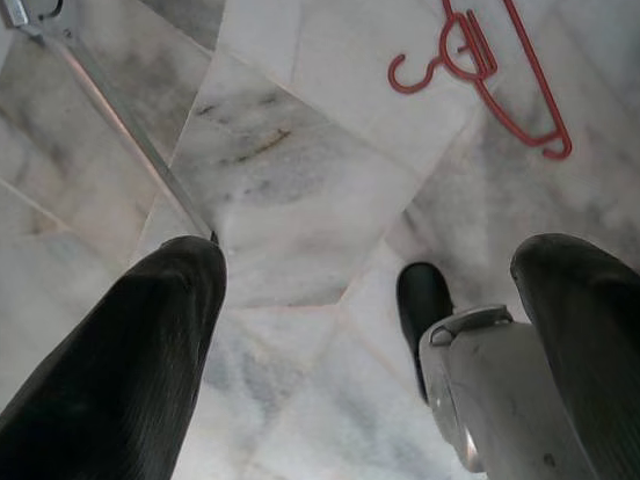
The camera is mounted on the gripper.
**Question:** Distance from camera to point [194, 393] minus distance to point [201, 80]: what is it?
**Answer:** -58.2 cm

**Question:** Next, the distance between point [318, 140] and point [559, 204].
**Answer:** 33.0 cm

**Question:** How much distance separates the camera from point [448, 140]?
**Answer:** 61.6 cm

